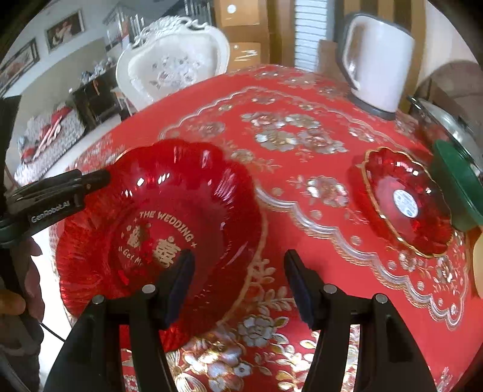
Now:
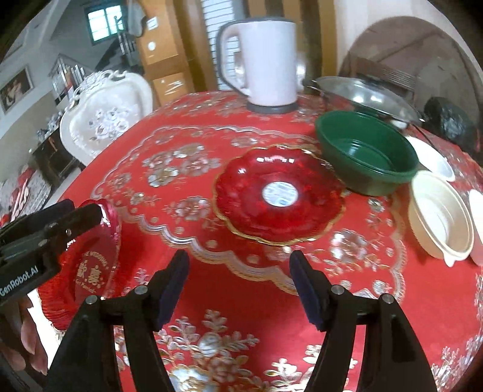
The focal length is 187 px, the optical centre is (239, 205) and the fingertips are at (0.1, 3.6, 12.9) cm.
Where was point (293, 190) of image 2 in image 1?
[414, 204]
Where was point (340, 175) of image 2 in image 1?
[446, 203]
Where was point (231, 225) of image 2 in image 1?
[392, 226]
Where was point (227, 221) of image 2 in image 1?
[386, 219]
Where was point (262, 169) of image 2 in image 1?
[391, 172]
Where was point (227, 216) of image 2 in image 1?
[382, 212]
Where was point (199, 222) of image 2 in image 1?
[340, 211]
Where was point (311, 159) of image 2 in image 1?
[427, 179]
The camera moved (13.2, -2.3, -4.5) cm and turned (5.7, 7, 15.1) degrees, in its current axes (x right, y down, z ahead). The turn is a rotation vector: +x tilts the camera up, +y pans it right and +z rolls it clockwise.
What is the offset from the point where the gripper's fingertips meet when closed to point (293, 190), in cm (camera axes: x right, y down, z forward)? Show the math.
Match in image 1: (414, 204)
Lens distortion: too large to triangulate
Estimated depth ≈ 23.8 cm
Right of the camera ≈ 7.2 cm
Down from the camera ≈ -1.9 cm
Offset = (right, down, depth) - fingertips = (7.2, -1.9, 23.8) - (0.1, 3.6, 12.9) = (7.1, -5.5, 10.9) cm
If I closed now, would that point be between the fingertips? no
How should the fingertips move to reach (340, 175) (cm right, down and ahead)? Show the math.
Match in image 1: (446, 203)
Lens distortion: too large to triangulate
Estimated depth ≈ 21.9 cm
Right of the camera ≈ 13.4 cm
Down from the camera ≈ -4.0 cm
Offset = (right, down, depth) - fingertips = (13.4, -4.0, 21.9) - (0.1, 3.6, 12.9) = (13.3, -7.6, 9.0) cm
If I closed now, would that point be between the fingertips? no
